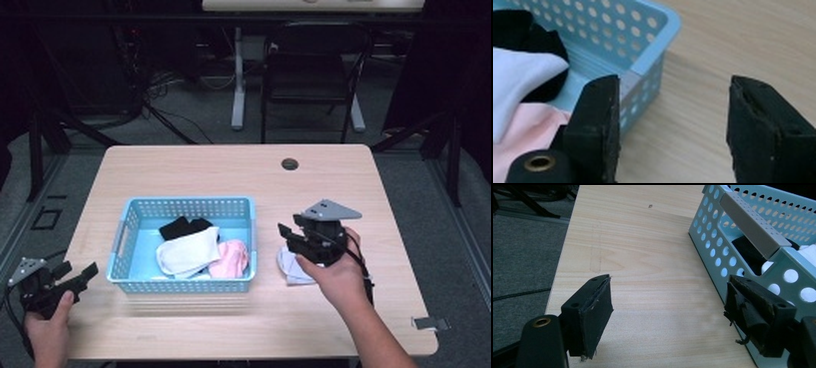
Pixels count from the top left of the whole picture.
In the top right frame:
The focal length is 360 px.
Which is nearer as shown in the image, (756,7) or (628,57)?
(628,57)

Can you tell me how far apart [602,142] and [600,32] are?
253 mm

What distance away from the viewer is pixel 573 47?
348 mm

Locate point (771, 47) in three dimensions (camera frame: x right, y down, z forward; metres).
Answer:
(0.115, -0.044, 0.360)

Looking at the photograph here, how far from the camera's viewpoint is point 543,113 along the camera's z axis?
10.58 inches

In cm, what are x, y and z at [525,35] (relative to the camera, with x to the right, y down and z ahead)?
(-12.1, -5.2, 33.4)

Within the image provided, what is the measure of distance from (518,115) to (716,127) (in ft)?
0.507

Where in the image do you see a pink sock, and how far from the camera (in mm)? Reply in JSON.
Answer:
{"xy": [498, 160], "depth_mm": 254}

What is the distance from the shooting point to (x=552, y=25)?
353mm

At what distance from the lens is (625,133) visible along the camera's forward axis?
28.9 cm

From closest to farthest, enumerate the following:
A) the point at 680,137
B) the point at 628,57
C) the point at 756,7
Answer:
1. the point at 680,137
2. the point at 628,57
3. the point at 756,7

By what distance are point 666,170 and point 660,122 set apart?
4.4 cm

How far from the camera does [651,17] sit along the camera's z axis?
0.270 m

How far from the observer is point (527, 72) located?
0.278 metres

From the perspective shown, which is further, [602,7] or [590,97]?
[602,7]

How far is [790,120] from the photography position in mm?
77

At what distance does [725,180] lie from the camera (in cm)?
26.8

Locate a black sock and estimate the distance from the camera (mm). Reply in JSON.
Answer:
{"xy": [508, 32], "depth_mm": 337}

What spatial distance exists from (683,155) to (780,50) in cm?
15.5
